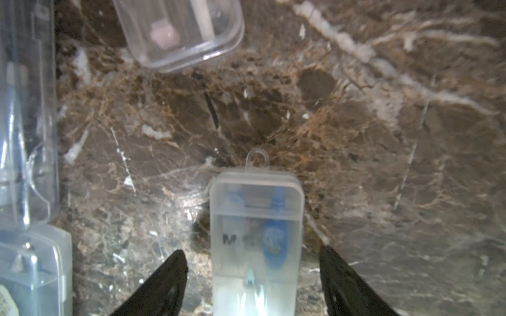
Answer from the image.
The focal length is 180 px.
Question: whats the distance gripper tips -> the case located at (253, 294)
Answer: ~1.5 centimetres

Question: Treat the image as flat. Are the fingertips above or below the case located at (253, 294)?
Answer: above

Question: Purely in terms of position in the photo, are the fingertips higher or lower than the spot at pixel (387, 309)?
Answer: higher

